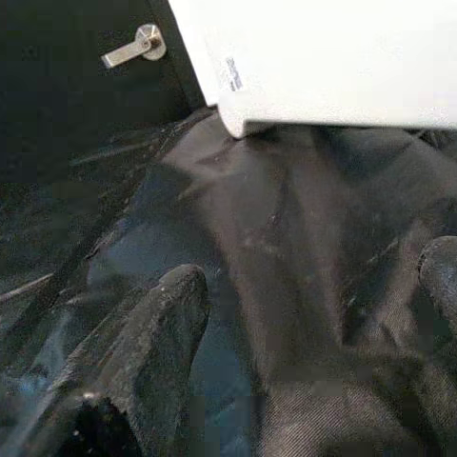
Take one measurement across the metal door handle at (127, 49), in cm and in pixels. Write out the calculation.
Real size ≈ 12.4 cm
Opposite edges: (101, 58), (162, 38)
Size in pixels = √((162 - 101)² + (58 - 38)²) = 64 px
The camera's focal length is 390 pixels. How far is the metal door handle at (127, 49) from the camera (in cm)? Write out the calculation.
Depth = focal length · real size / size in pixels = 390 · 12.4 / 64 = 75.6 cm
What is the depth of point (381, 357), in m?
0.12
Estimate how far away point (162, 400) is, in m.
0.07
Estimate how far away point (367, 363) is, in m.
0.12
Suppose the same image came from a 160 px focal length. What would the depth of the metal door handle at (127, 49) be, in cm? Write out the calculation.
Depth = focal length · real size / size in pixels = 160 · 12.4 / 64 = 31.0 cm
